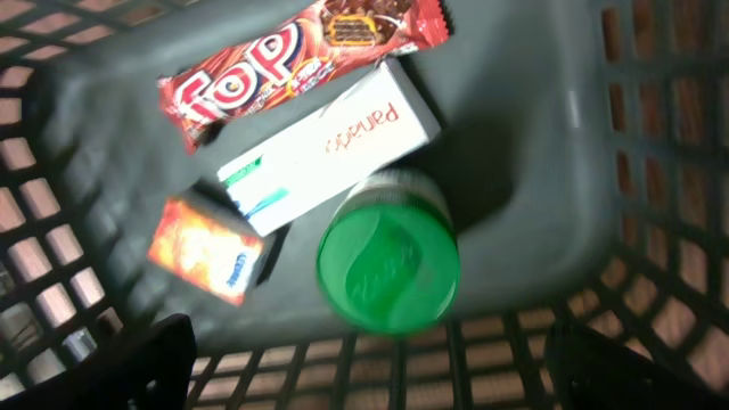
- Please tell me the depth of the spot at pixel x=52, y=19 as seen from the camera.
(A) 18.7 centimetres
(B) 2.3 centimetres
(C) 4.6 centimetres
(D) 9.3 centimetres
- A
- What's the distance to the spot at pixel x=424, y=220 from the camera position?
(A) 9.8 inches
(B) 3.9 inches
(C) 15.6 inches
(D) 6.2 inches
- D
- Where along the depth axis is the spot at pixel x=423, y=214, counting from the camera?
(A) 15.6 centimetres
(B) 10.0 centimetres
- A
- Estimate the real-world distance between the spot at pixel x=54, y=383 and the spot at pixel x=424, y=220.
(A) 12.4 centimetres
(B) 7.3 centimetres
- A
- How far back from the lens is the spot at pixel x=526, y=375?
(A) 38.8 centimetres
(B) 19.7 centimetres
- B
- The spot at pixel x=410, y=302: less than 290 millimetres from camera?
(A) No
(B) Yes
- B
